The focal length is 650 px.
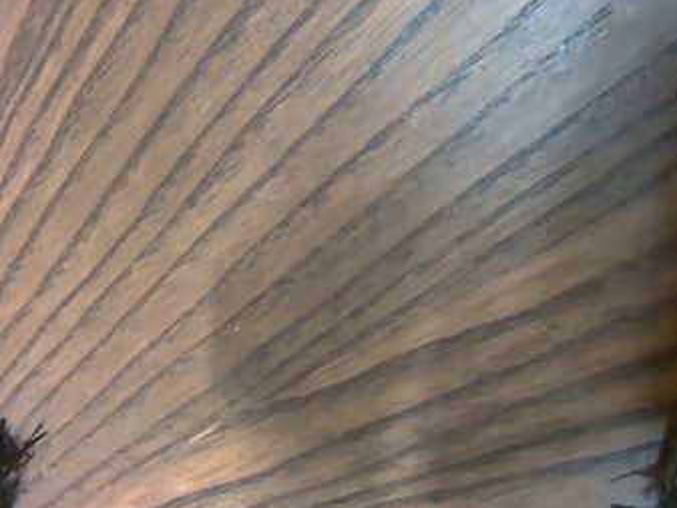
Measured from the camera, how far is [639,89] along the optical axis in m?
0.09

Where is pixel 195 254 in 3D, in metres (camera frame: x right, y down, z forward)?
(-0.030, 0.000, 0.138)

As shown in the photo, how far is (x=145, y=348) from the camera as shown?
15.4 centimetres

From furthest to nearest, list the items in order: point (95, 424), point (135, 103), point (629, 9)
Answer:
point (95, 424) → point (135, 103) → point (629, 9)

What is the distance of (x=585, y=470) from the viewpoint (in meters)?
0.11

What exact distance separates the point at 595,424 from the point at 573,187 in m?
0.04

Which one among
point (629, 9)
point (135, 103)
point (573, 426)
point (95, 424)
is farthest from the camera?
point (95, 424)

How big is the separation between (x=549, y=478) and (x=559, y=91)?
0.06 meters

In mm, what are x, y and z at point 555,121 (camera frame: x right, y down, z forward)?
(32, -20, 94)

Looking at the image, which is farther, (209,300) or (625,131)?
(209,300)

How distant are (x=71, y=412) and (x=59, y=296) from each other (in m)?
0.03

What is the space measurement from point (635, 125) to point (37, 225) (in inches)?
5.45

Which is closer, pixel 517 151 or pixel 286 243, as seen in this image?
pixel 517 151

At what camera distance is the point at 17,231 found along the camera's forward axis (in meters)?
0.17

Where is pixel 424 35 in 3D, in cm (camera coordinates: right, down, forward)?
(1.4, -3.5, 10.1)

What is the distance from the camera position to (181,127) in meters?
0.13

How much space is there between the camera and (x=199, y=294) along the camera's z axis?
0.14 m

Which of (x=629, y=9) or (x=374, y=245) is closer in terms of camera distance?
(x=629, y=9)

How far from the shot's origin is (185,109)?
0.424 feet

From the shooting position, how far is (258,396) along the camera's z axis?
0.14m

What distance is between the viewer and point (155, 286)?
5.79 inches

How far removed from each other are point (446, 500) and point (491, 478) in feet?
0.04

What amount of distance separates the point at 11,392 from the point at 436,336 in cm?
13.5
